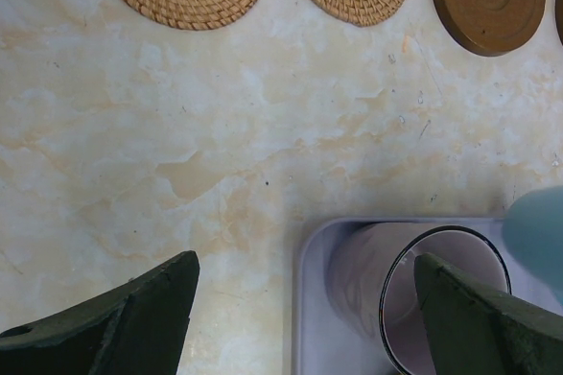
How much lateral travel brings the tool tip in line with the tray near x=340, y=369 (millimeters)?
right: 27 mm
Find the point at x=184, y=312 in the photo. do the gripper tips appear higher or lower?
higher
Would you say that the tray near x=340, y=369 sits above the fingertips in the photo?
no
